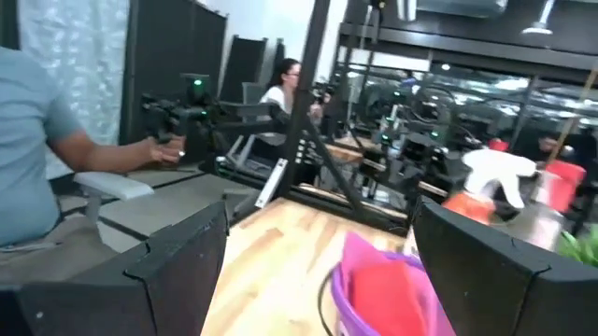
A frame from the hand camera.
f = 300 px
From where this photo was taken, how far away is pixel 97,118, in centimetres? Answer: Around 250 cm.
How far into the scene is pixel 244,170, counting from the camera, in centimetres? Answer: Around 94 cm.
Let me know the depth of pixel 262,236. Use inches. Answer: Around 24 in.
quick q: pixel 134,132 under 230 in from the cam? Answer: Yes.
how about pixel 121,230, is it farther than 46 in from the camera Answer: Yes.
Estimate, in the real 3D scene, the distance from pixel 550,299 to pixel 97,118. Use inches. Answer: Around 119 in.
